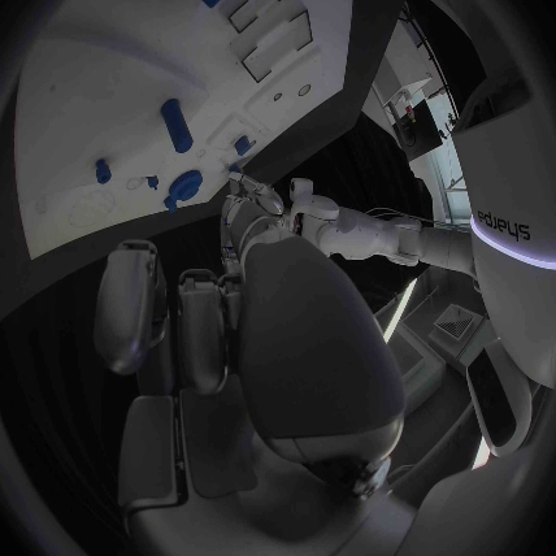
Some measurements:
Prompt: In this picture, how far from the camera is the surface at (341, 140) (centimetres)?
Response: 110.2 cm

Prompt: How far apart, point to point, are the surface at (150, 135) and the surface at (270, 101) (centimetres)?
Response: 16.0 cm

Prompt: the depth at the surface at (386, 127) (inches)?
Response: 43.8 in

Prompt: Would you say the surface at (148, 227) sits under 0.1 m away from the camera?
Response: nope

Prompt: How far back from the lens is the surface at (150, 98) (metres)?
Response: 0.080 m

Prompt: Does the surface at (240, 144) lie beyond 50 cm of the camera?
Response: nope

